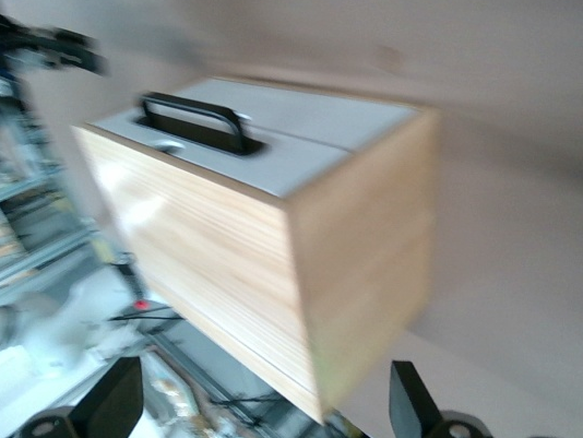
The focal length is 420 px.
(1) Is the surface at (423,363) farther from the camera than the surface at (149,220), or is it the other way around?
Solution: I'd go with the surface at (423,363).
(2) Distance of the surface at (285,115) from camera < 18 centimeters? Yes or no?
Solution: No.
(3) I'm trying to tell which is farther from the camera, the surface at (402,15) or the surface at (230,19).
Solution: The surface at (230,19) sits farther back.
(4) farther from camera: the surface at (548,379) than the surface at (429,354)? Yes or no?
Solution: No.
